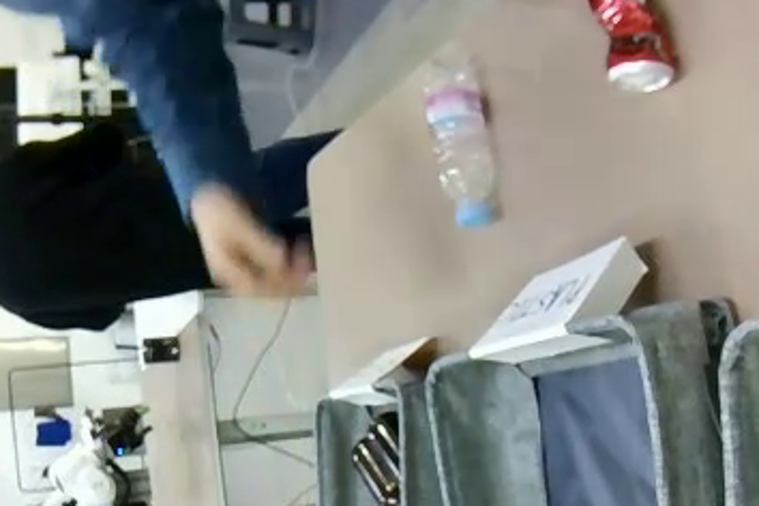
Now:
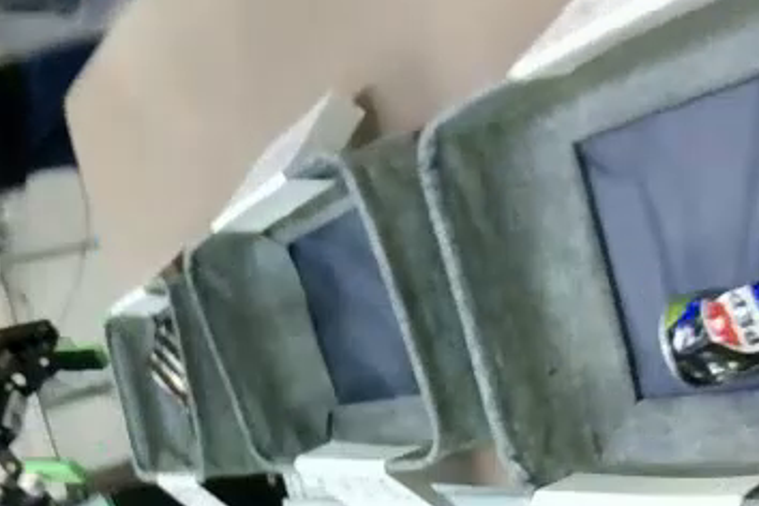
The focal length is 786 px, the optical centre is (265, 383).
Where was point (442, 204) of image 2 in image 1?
[734, 408]
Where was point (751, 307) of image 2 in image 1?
out of view
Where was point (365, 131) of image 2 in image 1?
[646, 290]
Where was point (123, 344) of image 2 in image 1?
[331, 427]
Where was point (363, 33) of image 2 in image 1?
[655, 185]
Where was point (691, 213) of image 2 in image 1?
out of view
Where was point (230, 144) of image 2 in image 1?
[487, 258]
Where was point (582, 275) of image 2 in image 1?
out of view
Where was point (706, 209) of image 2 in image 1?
out of view
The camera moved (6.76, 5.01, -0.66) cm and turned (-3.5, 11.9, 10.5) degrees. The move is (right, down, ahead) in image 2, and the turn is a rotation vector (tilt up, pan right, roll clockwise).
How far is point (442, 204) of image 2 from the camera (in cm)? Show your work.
In image 1: (734, 408)
Lens distortion: too large to triangulate
Estimated depth ≈ 41.5 cm
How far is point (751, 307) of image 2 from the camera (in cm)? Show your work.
In image 1: out of view, so can't triangulate
Estimated depth ≈ 32.0 cm
